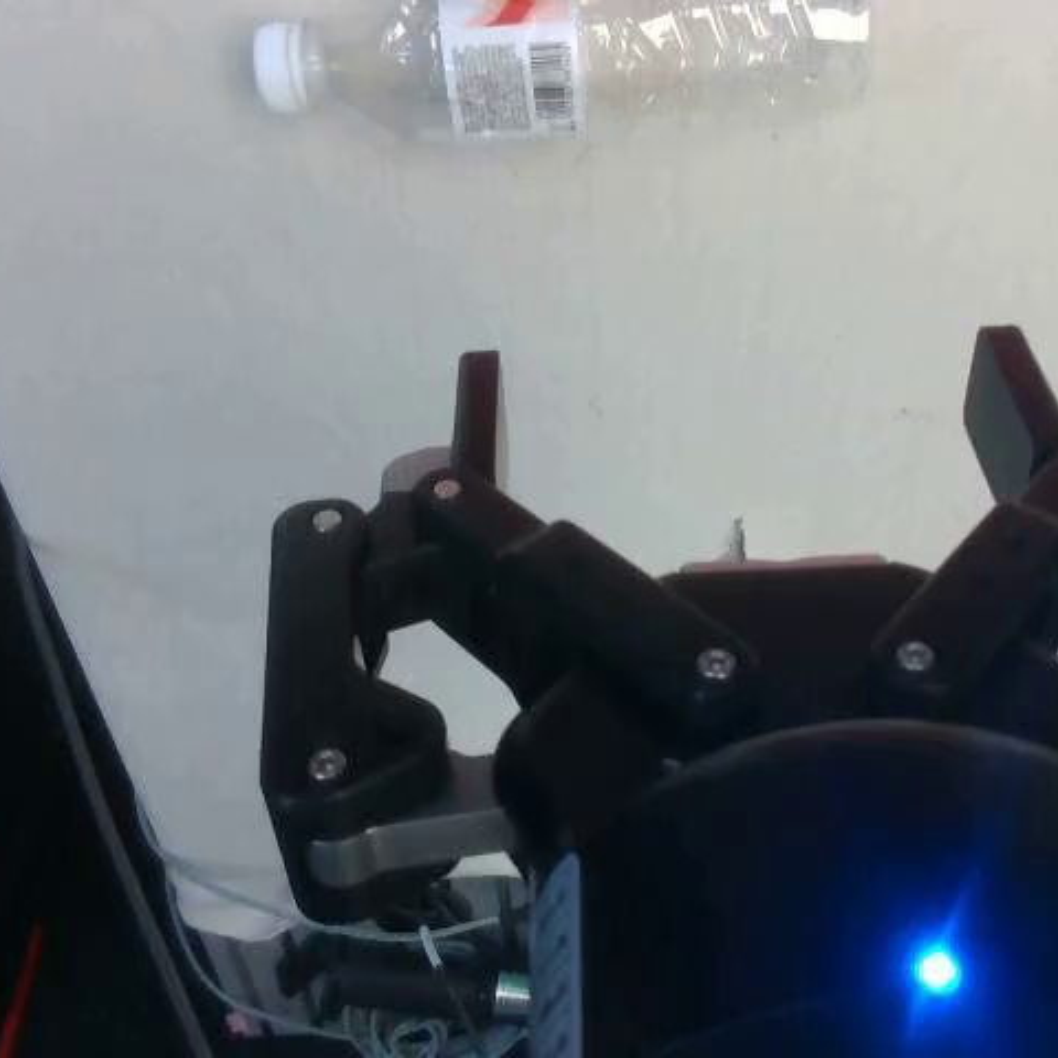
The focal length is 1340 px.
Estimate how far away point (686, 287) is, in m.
0.61
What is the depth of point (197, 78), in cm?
54.5
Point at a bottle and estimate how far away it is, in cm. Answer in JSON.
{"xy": [486, 71], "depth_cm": 48.0}
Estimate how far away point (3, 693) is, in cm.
184.0
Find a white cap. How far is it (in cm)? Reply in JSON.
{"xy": [278, 42], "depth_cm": 49.7}
